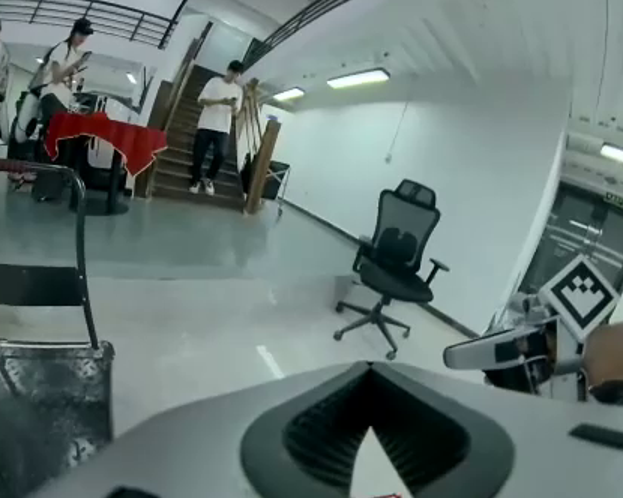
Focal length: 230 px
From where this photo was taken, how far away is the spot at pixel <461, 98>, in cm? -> approx. 196.5cm
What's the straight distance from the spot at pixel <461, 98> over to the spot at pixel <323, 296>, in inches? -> approx. 105.6in
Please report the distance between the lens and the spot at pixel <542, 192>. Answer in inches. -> approx. 52.3in
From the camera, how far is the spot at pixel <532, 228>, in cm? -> approx. 144.9cm
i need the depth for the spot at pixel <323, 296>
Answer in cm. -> approx. 181.0cm
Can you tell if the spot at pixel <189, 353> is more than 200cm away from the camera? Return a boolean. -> false
